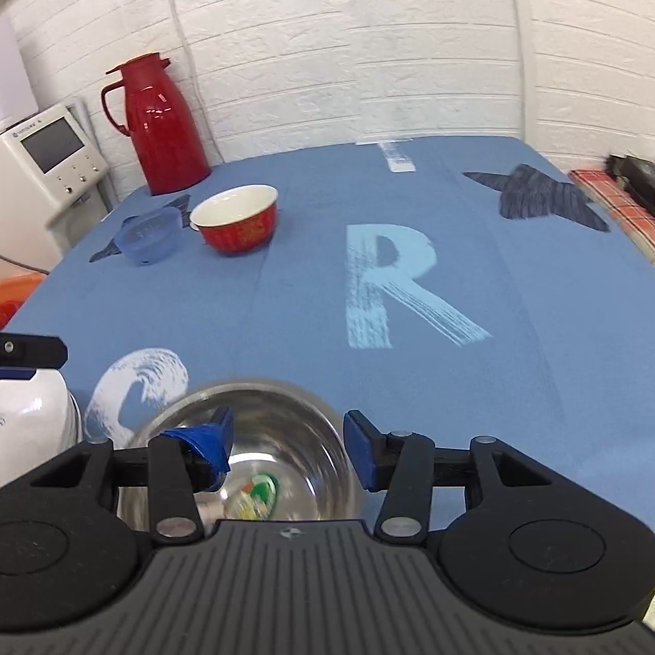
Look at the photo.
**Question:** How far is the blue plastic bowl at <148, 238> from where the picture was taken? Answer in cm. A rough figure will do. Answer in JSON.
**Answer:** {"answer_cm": 47}

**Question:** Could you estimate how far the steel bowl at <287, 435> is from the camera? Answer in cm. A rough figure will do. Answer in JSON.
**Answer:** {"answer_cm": 22}

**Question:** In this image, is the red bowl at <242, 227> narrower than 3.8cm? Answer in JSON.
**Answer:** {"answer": false}

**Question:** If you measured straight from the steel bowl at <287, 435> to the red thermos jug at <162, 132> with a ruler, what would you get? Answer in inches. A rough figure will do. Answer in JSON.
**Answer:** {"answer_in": 26}

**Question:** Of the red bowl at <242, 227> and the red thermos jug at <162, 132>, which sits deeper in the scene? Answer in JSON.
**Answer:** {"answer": "red thermos jug"}

